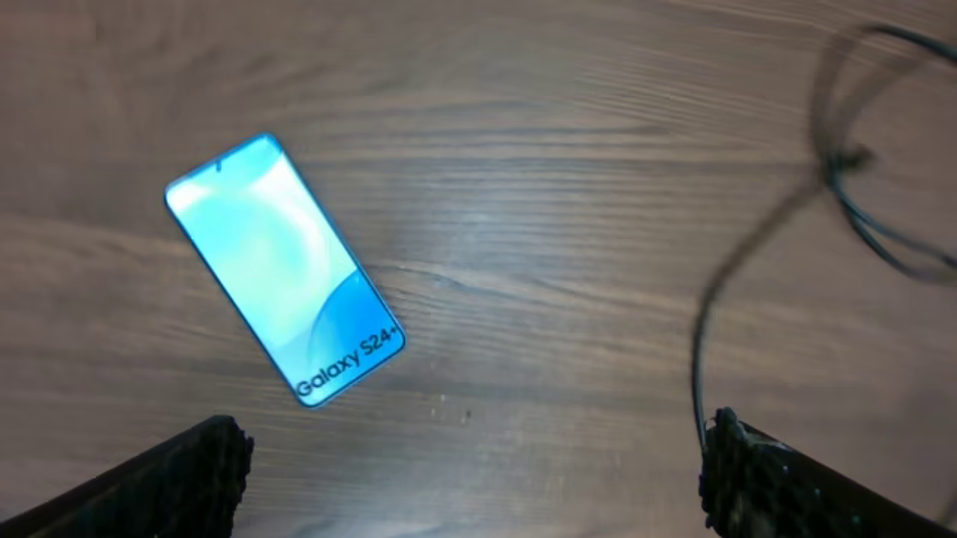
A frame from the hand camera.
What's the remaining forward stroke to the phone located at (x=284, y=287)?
~18.7 cm.
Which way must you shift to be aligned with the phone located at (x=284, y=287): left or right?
Left.
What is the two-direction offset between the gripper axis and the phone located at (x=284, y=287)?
11.7 cm to the left; 6.6 cm down.
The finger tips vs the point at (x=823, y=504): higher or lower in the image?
Higher.
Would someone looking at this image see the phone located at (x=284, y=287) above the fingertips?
Yes.
